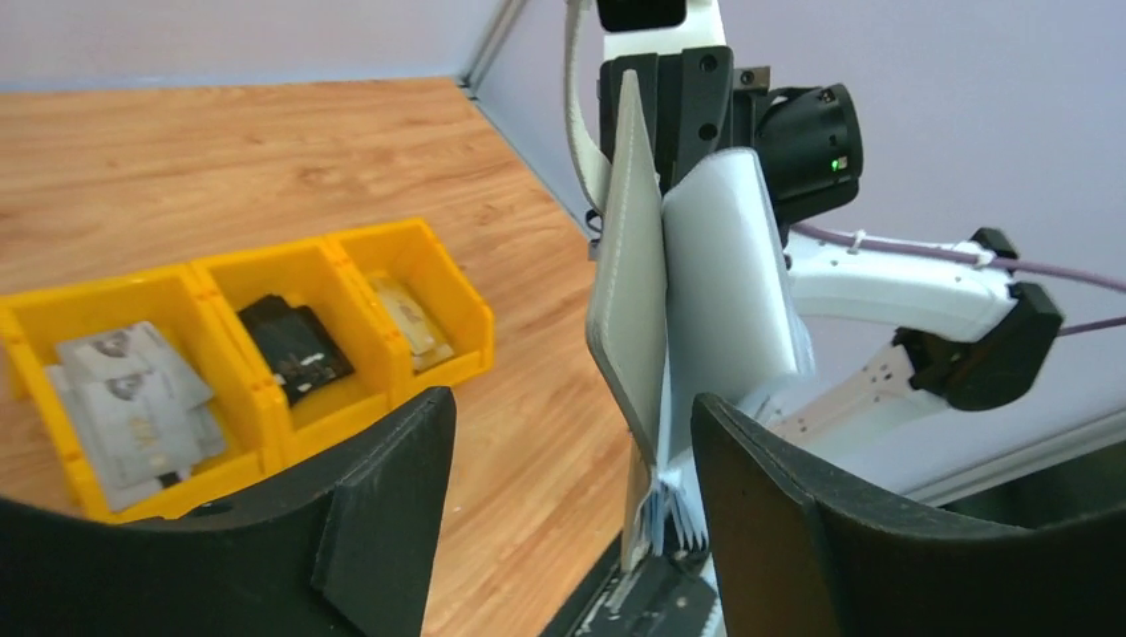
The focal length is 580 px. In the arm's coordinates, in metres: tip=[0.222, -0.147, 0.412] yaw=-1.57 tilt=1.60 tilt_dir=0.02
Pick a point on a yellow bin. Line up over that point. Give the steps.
Yellow bin: pixel (48, 317)
Where the gripper would land: (570, 395)
Error right in the image ≈ -0.232 m
Error up in the image ≈ 0.177 m
Image right, in the arm's axes = (cos(yaw), sin(yaw)) = (cos(-1.57), sin(-1.57)) = (0.001, -1.000)
Image up, in the arm's axes = (-sin(yaw), cos(yaw)) = (1.000, 0.001)
Move = error right × image right + error up × image up = -0.232 × (0.001, -1.000) + 0.177 × (1.000, 0.001) = (0.177, 0.232) m
New position = tip + move = (0.222, -0.147) + (0.177, 0.232) = (0.399, 0.085) m
Distance to move = √(0.177² + 0.232²) = 0.292 m
Lined up already (within 0.02 m)? 0.292 ≥ 0.02, so no
